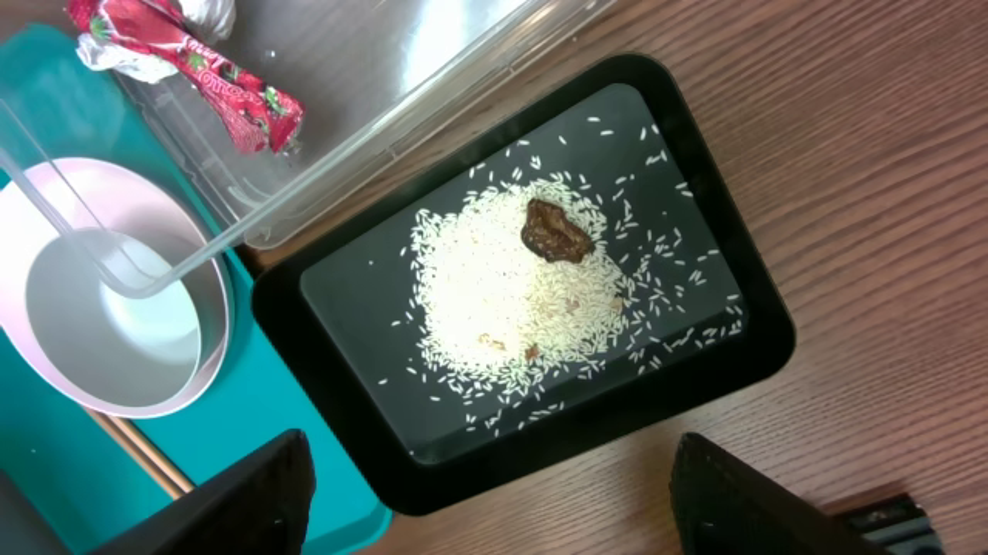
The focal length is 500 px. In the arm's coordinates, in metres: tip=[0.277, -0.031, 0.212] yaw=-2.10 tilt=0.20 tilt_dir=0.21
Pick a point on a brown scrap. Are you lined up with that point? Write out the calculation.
Brown scrap: at (558, 228)
Where the gripper would land: (539, 244)
Gap right in the image ≈ 0.010 m
Gap up in the image ≈ 0.007 m
Image right, in the arm's axes = (cos(yaw), sin(yaw)) = (cos(-2.10), sin(-2.10)) = (-0.505, -0.863)
Image up, in the arm's axes = (-sin(yaw), cos(yaw)) = (0.863, -0.505)
Move = gap right × image right + gap up × image up = 0.010 × (-0.505, -0.863) + 0.007 × (0.863, -0.505) = (0.001, -0.012) m
Target = tip + move = (0.277, -0.031) + (0.001, -0.012) = (0.278, -0.043) m
Distance to move = √(0.001² + (-0.012)²) = 0.012 m
Lined up (within 0.02 m)? 0.012 < 0.02, so yes
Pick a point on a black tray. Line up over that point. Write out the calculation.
Black tray: at (726, 333)
Where the gripper would land: (539, 244)
Gap right in the image ≈ 0.114 m
Gap up in the image ≈ -0.056 m
Image right, in the arm's axes = (cos(yaw), sin(yaw)) = (cos(-2.10), sin(-2.10)) = (-0.505, -0.863)
Image up, in the arm's axes = (-sin(yaw), cos(yaw)) = (0.863, -0.505)
Move = gap right × image right + gap up × image up = 0.114 × (-0.505, -0.863) + (-0.056) × (0.863, -0.505) = (-0.106, -0.070) m
Target = tip + move = (0.277, -0.031) + (-0.106, -0.070) = (0.171, -0.101) m
Distance to move = √((-0.106)² + (-0.070)²) = 0.127 m
Lined up to begin with (within 0.02 m)? 0.127 ≥ 0.02, so no
